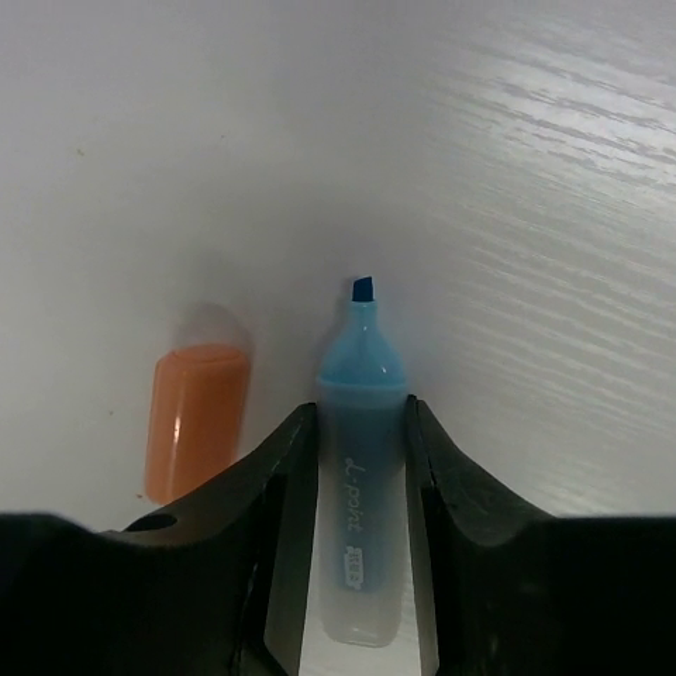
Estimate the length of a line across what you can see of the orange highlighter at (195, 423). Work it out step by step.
Actual size ≈ 2.3 cm
Opposite edges: (149, 418), (239, 429)
Size in the image = √((239 - 149)² + (429 - 418)²) = 91 px
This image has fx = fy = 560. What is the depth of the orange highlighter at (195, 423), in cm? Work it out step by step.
Depth = focal length · actual size / size in the image = 560 · 2.3 / 91 = 14.2 cm
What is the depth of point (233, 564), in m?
0.062
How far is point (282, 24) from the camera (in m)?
0.130
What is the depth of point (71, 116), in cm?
13.9
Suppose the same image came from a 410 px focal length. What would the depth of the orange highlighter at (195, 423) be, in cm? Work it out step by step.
Depth = focal length · actual size / size in the image = 410 · 2.3 / 91 = 10.4 cm
